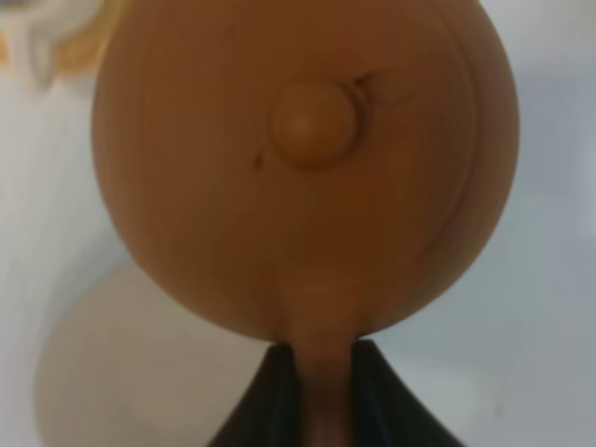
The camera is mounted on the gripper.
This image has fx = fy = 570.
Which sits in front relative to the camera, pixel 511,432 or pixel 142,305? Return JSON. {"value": "pixel 142,305"}
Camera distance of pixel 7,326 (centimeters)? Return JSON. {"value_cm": 23.2}
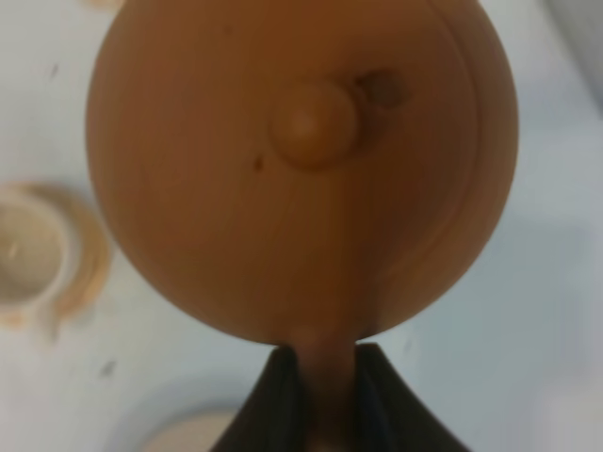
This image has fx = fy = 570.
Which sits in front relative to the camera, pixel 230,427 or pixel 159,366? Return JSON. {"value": "pixel 230,427"}
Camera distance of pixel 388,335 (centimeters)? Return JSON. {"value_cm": 33.4}
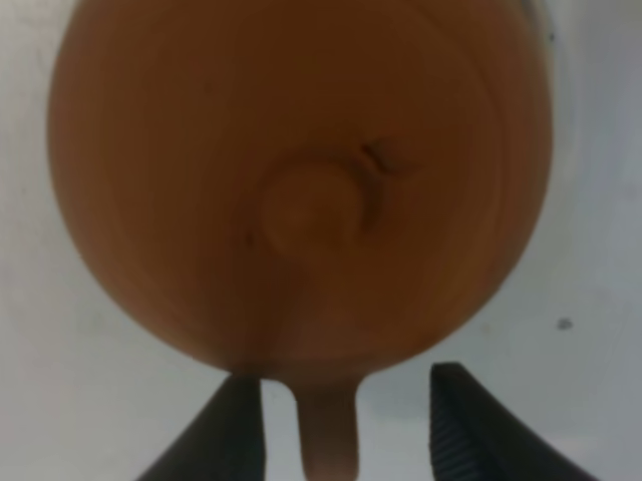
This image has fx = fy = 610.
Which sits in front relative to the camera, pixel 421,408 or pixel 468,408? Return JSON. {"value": "pixel 468,408"}
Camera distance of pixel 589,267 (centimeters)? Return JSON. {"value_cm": 17.1}
